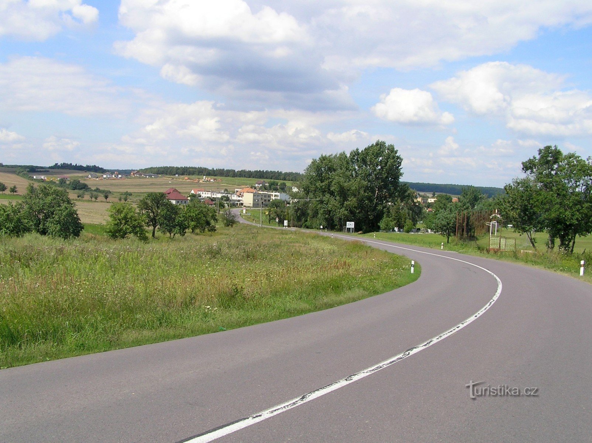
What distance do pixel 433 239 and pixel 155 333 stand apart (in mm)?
62128

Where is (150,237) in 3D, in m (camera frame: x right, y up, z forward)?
(-18.03, -2.03, 55.91)

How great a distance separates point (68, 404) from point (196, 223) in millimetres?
69120

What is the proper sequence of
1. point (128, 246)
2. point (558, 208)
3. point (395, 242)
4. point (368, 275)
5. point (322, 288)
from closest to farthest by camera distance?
point (322, 288)
point (368, 275)
point (128, 246)
point (558, 208)
point (395, 242)

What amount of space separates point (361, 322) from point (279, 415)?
18.5 feet

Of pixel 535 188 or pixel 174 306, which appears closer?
pixel 174 306

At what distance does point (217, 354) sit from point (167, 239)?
169 ft

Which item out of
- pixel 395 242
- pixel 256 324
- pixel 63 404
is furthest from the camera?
pixel 395 242

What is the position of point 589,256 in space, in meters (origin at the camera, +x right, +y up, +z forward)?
(19.87, -2.36, 30.56)

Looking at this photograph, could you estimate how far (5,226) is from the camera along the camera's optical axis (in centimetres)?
4000

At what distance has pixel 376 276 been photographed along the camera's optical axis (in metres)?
19.2

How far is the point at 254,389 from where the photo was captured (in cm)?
580

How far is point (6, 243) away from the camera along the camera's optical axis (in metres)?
24.7

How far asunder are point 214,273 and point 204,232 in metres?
60.9

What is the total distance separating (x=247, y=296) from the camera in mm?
12211

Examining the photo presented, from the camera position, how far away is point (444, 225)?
59.4 meters

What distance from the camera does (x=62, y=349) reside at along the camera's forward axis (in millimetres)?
7496

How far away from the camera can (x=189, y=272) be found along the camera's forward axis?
16.3 metres

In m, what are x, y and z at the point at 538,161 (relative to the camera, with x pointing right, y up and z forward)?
(20.24, 5.01, 37.72)

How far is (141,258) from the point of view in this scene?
1941 cm

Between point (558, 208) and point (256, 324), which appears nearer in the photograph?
point (256, 324)

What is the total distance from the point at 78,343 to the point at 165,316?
87.8 inches

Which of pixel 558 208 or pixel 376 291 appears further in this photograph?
pixel 558 208
